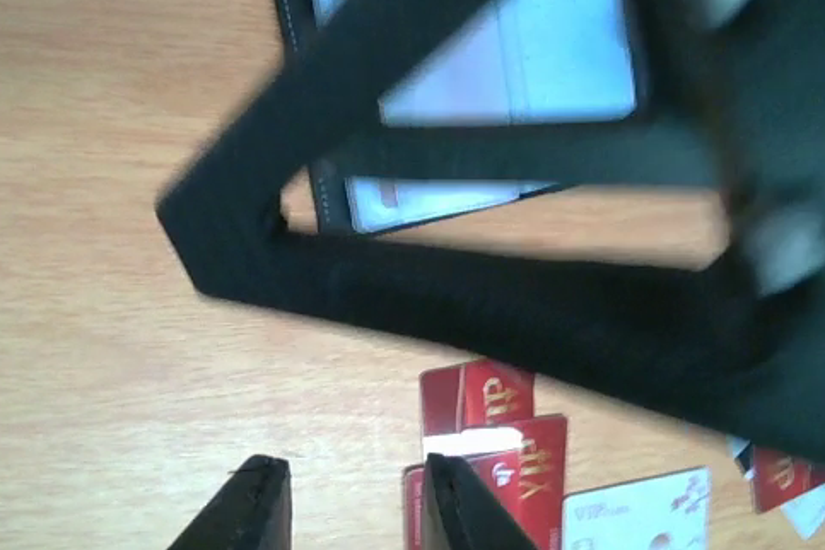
Distance the end effector must still advance to draw even with the white credit card at (636, 533), in inches? No need to be exact.
6 inches
Do you need to move left to be aligned with the red VIP card at (484, 392)? (yes/no)
no
How far must I push the gripper forward so the fingertips line up with the red VIP card at (484, 392), in inches? No need to be exact.
6 inches
Gripper-to-white credit card at (636, 533) alignment offset, please. Give it in inches. No need to be exact.
right 5 inches; down 7 inches
